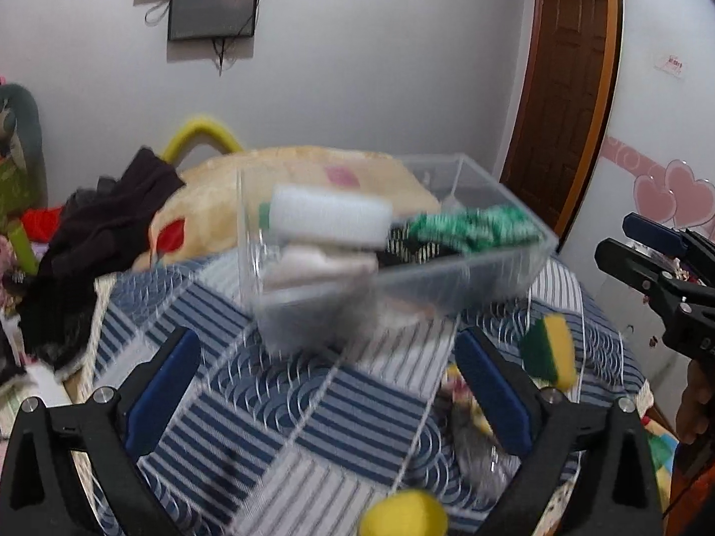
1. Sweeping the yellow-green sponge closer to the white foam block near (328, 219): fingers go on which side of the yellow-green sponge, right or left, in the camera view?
Right.
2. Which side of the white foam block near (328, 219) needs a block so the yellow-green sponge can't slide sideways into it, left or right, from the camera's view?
Right.
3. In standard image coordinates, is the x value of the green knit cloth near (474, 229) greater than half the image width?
Yes.
